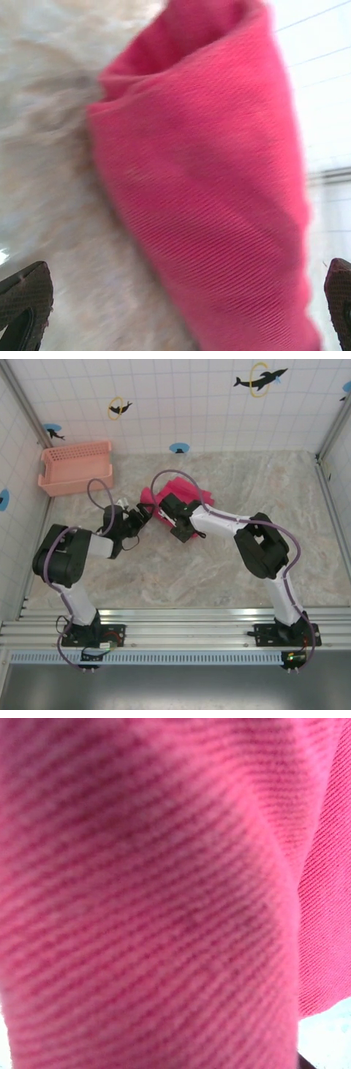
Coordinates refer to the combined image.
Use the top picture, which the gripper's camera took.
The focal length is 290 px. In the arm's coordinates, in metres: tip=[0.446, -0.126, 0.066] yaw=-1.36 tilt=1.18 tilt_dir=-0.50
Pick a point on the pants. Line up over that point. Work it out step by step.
Pants: at (207, 205)
Going straight down, the gripper lands at: (78, 275)
Offset right in the image ≈ 0.006 m
Offset up in the image ≈ 0.024 m
Image right, in the arm's axes = (cos(yaw), sin(yaw)) = (cos(-1.36), sin(-1.36)) = (0.209, -0.978)
Image up, in the arm's axes = (-sin(yaw), cos(yaw)) = (0.978, 0.209)
Move = offset right · image right + offset up · image up = 0.006 · (0.209, -0.978) + 0.024 · (0.978, 0.209) = (0.025, -0.001) m
Target = tip + move = (0.446, -0.126) + (0.025, -0.001) = (0.471, -0.127) m
Distance to move = √(0.025² + (-0.001)²) = 0.025 m
Lined up before moving (within 0.02 m)? 0.025 ≥ 0.02, so no
